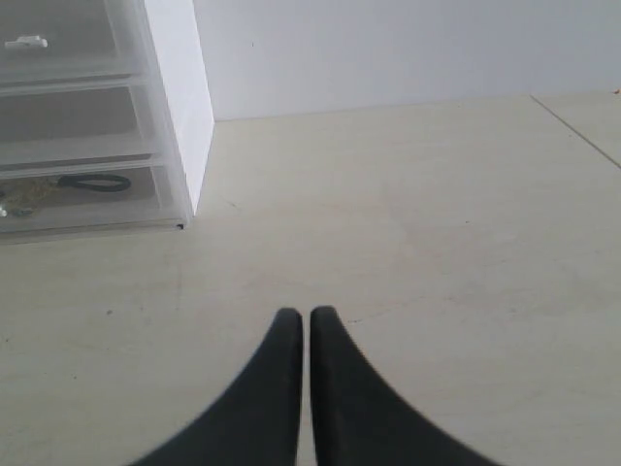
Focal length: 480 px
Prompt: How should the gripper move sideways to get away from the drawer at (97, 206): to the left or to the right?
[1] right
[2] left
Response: 1

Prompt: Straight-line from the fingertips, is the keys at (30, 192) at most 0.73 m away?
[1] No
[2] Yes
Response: 2

